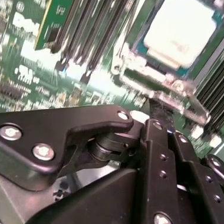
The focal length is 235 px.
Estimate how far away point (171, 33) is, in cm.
17.1
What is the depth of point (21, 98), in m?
0.205
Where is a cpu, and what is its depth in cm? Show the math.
Position in the image: (180, 29)
Opposite edges: (155, 15), (205, 46)
Size in the image = √((205 - 155)² + (46 - 15)²) = 59 px
True size ≈ 4.3 cm
Depth = focal length × true size / size in the image = 235 × 4.3 / 59 = 17.1 cm
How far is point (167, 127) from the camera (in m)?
0.136
